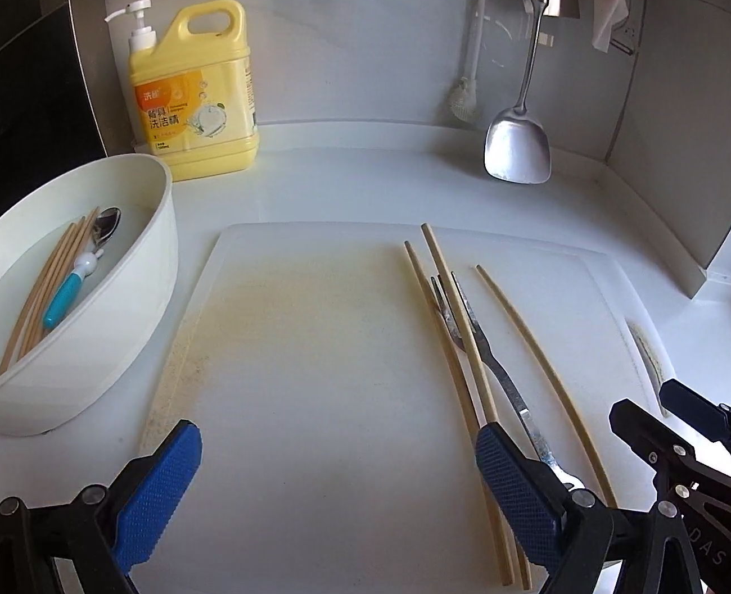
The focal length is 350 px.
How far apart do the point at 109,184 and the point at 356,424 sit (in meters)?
0.34

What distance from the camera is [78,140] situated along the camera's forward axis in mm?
298

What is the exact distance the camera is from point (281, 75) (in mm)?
369

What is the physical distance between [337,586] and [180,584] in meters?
0.08

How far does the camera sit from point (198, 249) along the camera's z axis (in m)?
0.28

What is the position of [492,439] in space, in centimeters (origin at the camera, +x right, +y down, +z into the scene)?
(4.1, 4.4, 9.7)

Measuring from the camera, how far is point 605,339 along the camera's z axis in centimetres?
22.2

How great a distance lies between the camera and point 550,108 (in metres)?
0.40

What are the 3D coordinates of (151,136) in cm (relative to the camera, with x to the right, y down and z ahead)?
(-24.5, -19.7, 31.8)

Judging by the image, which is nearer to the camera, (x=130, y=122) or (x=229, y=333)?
(x=229, y=333)

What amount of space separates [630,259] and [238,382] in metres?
0.43

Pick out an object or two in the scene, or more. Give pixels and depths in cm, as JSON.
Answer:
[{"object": "bowl", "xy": [114, 312], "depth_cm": 15.6}, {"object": "spoon", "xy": [78, 284], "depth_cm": 19.9}]

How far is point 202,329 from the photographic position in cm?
20.8

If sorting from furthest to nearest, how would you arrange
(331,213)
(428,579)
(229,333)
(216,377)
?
(331,213), (229,333), (216,377), (428,579)

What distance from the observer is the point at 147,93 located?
277mm

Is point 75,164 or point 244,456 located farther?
point 75,164

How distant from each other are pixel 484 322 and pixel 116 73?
1.760 ft

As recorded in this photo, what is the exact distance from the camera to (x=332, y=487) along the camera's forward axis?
14.7 centimetres
